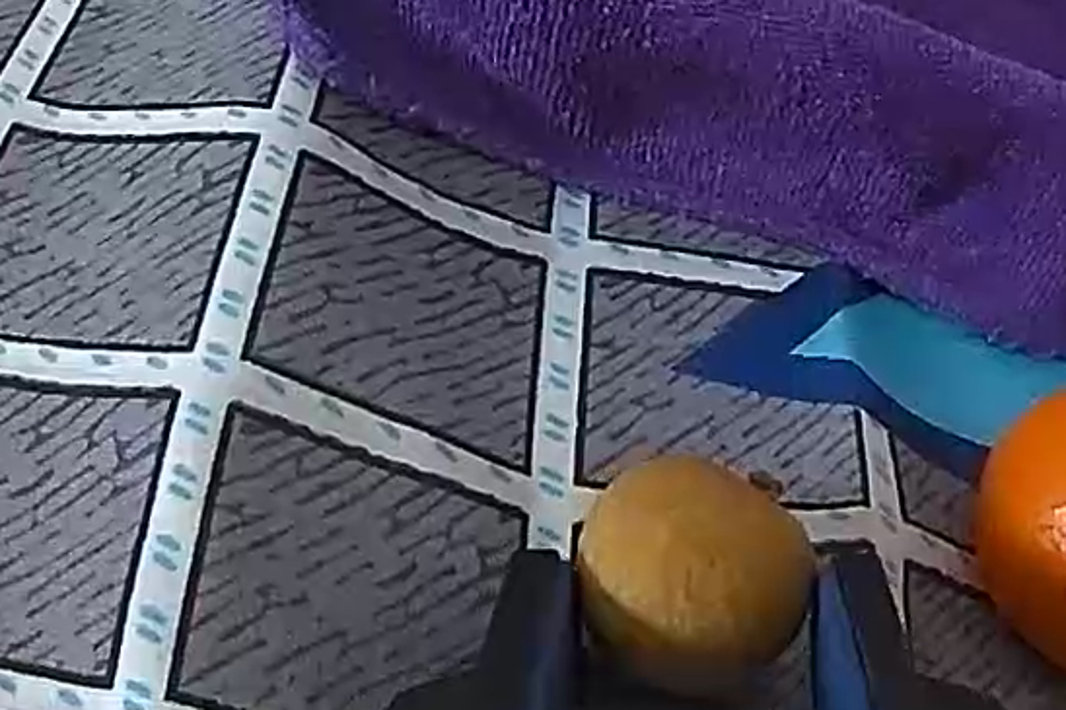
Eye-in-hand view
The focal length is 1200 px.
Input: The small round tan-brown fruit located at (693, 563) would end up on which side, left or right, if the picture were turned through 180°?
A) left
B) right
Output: A
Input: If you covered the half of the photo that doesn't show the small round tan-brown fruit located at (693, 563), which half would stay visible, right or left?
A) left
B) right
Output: B
